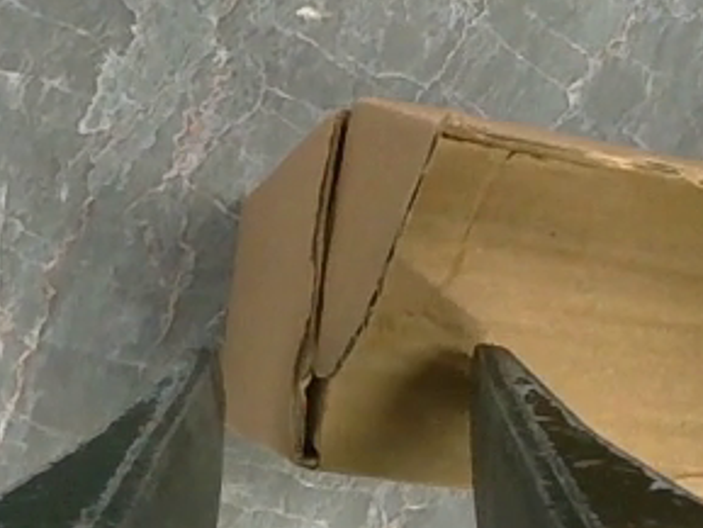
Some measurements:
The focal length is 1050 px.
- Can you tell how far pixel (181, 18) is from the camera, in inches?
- Looks like 10 in.
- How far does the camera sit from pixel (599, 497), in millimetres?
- I'd say 92 mm.
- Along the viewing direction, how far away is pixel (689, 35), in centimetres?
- About 27 cm.
